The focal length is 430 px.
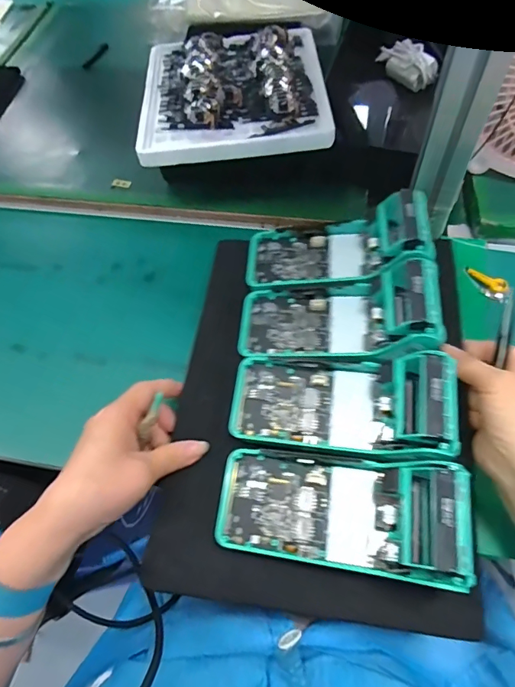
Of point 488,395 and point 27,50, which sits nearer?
point 488,395

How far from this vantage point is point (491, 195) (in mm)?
492

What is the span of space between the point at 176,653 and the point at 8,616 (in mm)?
129

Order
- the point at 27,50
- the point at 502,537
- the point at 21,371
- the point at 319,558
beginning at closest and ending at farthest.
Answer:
the point at 319,558, the point at 502,537, the point at 21,371, the point at 27,50

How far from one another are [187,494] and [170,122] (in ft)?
1.267

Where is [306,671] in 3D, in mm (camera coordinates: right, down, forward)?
(31, 209, 275)

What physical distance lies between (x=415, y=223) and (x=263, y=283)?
0.491ft

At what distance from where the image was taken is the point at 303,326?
1.336 ft

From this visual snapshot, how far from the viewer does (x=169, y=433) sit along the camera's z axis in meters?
0.380

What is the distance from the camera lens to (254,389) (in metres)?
0.378

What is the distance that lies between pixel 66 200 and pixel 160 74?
0.193 m

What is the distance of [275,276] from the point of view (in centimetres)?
44.1

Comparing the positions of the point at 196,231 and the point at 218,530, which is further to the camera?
the point at 196,231

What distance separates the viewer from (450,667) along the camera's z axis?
391mm

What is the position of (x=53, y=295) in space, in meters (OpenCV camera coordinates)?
(-0.227, -0.053, 0.479)

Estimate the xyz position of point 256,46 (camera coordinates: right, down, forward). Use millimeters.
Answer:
(-1, -359, 522)

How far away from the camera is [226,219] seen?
0.513 meters

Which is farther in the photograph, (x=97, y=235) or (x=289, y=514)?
(x=97, y=235)

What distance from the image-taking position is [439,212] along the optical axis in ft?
1.447

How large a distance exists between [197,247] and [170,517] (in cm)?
29.2

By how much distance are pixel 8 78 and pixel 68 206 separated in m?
0.315

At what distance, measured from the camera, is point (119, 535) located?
480 mm

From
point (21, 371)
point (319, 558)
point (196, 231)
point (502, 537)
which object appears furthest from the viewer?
point (196, 231)
